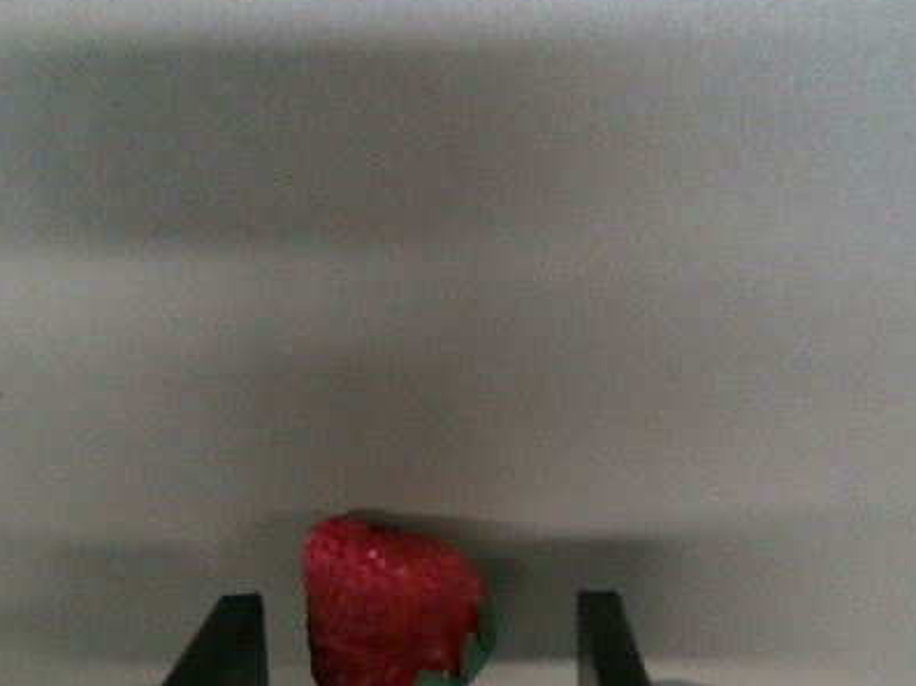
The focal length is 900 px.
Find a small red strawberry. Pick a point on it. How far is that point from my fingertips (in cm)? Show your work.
Where the fingertips would meet: at (424, 666), depth: about 16.4 cm
Small red strawberry: at (397, 603), depth: about 14.1 cm
Forward = object depth - fingertip depth = 14.1 - 16.4 = -2.3 cm
Right of the fingertips: about -0.3 cm
Down from the fingertips: about -1.8 cm
Straight-line distance = sqrt(forward^2 + right^2 + down^2) = sqrt((-2.3)^2 + (-0.3)^2 + (-1.8)^2) = 2.9 cm
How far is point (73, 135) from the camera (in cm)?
13.2
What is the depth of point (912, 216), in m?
0.13
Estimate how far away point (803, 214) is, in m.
0.13
